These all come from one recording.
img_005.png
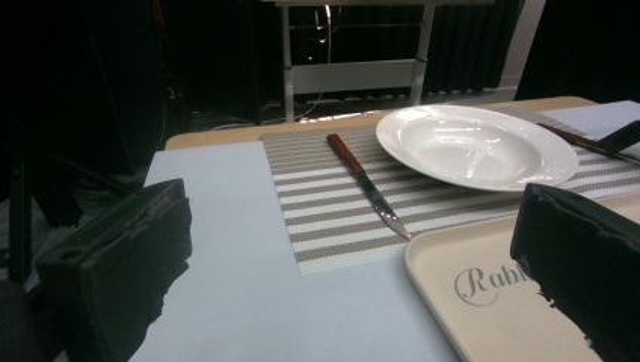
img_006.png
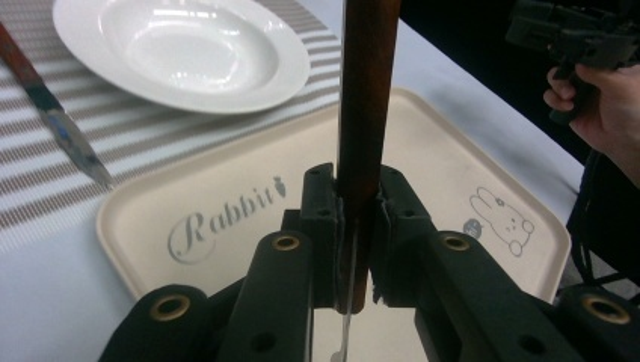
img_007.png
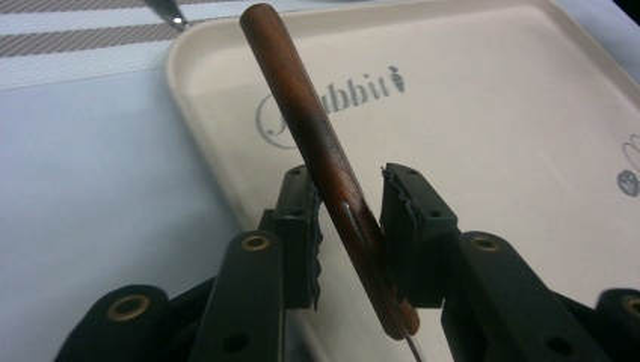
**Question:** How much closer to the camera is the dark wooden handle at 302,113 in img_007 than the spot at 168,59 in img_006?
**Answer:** 21.8cm.

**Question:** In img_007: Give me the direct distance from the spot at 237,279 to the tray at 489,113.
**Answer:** 21.0cm.

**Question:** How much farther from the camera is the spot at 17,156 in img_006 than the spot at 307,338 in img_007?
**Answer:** 9.3cm.

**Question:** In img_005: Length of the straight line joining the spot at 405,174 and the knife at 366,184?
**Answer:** 5.5cm.

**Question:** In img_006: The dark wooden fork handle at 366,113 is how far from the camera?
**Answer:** 7.9cm.

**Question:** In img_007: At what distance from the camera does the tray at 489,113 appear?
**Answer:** 21.5cm.

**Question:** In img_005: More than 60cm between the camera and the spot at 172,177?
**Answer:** No.

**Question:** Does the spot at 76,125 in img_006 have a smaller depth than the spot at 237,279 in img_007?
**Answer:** No.

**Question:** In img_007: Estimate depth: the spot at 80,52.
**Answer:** 13.3cm.

